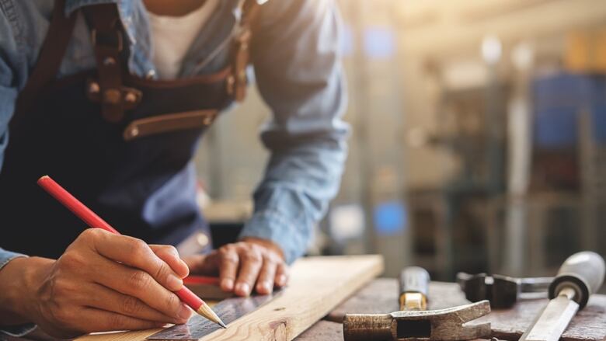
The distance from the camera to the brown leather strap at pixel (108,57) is 1.24 meters.
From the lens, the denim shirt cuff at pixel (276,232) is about 1.34 meters away.
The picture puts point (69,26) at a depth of 1.20 meters.
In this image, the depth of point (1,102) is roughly 1.15 meters.
